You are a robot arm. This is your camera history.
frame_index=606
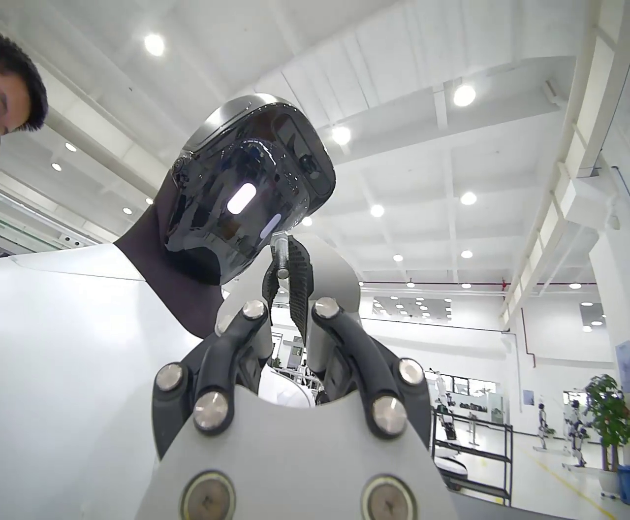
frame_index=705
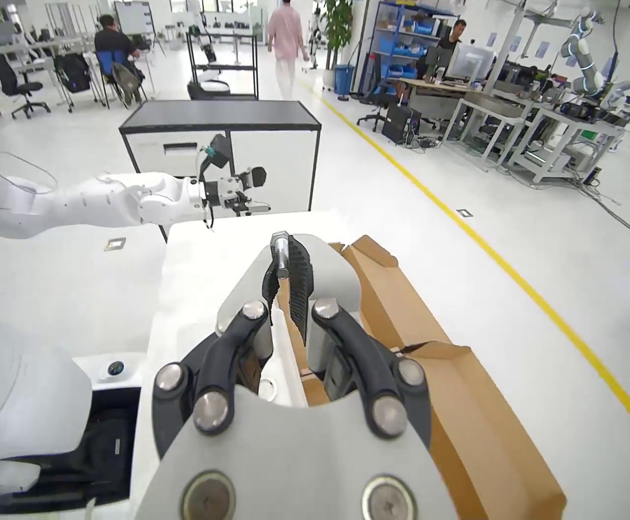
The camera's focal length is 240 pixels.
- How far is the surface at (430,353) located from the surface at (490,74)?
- approx 4.65 meters
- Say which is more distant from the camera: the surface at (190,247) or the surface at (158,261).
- The surface at (158,261), by depth.
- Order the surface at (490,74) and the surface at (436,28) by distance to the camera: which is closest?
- The surface at (490,74), I think.
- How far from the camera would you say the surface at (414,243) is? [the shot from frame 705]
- That's 1.86 meters.
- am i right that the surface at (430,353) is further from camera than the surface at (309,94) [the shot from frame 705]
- no
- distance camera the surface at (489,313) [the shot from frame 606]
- I'd say 6.53 meters.
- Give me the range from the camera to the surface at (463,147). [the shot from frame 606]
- It's about 4.12 meters away.
